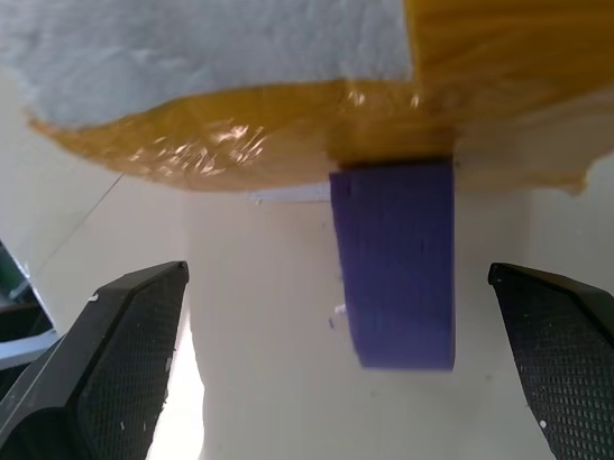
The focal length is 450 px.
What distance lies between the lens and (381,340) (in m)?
0.096

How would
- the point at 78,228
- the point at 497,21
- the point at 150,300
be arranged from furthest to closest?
the point at 78,228 > the point at 150,300 > the point at 497,21

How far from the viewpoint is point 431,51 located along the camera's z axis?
0.059m

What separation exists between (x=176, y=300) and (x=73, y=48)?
0.051 meters

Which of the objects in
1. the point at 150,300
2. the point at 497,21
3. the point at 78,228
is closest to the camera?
the point at 497,21

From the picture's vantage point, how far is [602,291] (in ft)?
0.256

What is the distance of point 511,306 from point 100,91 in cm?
8.6

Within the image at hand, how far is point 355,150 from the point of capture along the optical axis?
0.261 feet

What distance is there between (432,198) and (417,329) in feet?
0.096

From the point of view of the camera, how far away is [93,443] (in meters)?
0.059

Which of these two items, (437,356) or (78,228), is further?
(78,228)

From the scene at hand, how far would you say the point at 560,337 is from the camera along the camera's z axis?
78 millimetres

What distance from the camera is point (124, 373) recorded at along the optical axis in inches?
2.68

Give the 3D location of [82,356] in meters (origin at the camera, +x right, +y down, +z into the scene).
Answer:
(-0.032, 0.018, 0.062)

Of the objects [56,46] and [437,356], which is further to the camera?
[437,356]

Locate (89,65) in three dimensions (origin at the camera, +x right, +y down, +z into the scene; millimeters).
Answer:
(-33, -25, 67)

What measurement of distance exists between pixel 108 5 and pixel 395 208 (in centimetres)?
5.7

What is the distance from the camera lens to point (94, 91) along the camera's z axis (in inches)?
2.72

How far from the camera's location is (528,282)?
8.8 cm

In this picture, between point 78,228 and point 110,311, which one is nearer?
point 110,311

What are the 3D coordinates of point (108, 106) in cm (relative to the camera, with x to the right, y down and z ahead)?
(-3.1, -2.0, 7.0)
